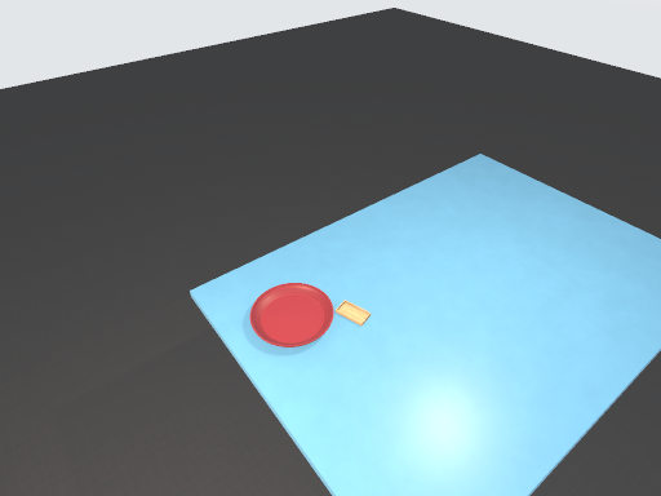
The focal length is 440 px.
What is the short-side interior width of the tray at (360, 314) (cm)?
4 cm

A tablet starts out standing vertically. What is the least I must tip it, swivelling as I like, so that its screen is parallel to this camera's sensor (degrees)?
41 degrees

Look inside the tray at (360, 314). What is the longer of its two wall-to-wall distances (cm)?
8 cm

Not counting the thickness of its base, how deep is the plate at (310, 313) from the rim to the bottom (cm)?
2 cm

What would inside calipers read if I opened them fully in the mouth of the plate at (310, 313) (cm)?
21 cm

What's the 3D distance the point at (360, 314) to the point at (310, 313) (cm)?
13 cm

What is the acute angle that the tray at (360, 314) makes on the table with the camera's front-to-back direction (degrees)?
54 degrees

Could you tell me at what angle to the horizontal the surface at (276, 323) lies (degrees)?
0 degrees

